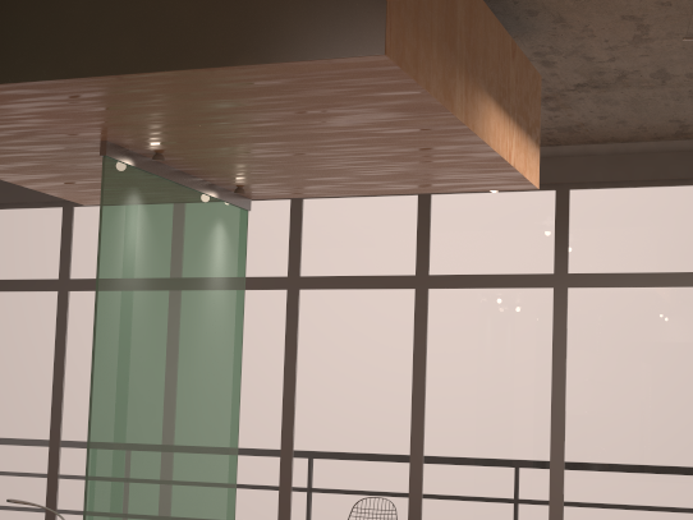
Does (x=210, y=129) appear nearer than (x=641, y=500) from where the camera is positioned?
Yes

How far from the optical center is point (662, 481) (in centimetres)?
729

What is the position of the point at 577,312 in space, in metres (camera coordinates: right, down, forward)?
(1.59, 0.36, 7.67)

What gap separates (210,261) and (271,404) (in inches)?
114

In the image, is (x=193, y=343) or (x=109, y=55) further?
(x=193, y=343)

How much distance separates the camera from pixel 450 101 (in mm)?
4238

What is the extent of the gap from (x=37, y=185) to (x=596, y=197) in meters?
3.73

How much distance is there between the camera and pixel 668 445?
288 inches

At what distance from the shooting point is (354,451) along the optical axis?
26.8 feet

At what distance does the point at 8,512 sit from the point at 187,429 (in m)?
4.37

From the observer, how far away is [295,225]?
28.2 ft

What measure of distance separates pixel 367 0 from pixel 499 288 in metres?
4.49

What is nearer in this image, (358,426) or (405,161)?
(405,161)

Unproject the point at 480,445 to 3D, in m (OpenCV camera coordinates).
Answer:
(0.93, 1.30, 7.81)

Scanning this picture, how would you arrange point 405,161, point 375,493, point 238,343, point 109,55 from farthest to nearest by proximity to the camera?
point 375,493 → point 238,343 → point 405,161 → point 109,55

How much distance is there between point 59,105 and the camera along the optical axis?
14.5ft

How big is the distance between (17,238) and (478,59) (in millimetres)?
5970

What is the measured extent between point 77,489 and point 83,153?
4.51 meters

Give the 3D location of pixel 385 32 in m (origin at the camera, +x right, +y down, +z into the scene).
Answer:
(0.13, -0.72, 3.62)

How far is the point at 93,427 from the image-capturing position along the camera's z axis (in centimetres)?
484

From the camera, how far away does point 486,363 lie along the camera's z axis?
7.87 meters

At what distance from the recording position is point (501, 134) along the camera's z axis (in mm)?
4920

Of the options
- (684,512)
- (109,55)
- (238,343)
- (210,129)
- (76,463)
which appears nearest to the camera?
(109,55)
